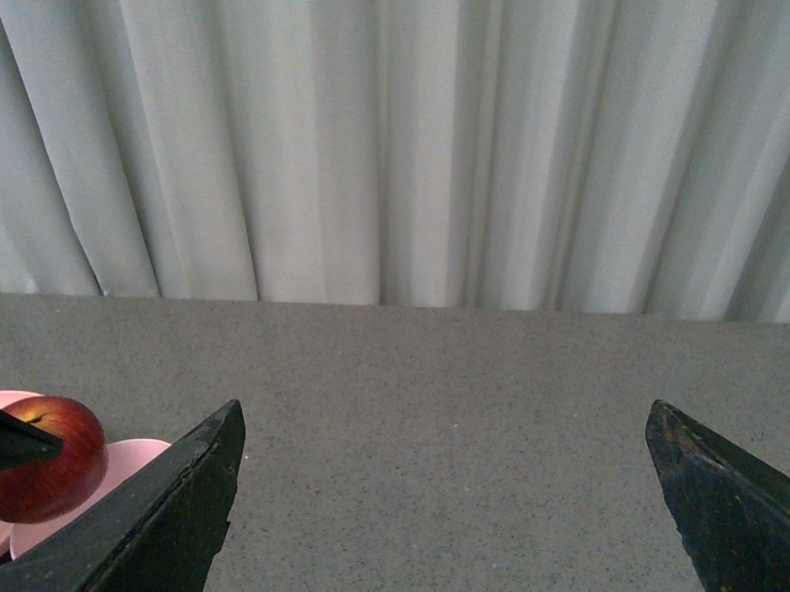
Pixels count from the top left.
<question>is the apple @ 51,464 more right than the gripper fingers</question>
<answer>no</answer>
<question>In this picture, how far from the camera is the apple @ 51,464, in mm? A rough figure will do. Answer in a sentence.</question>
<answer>The camera's distance to the apple @ 51,464 comes out to 284 mm.</answer>
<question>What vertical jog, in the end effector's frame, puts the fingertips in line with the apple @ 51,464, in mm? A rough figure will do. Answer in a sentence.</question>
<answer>For the arm to point straight at the apple @ 51,464, its up/down shift in the gripper's own frame is 155 mm down.</answer>
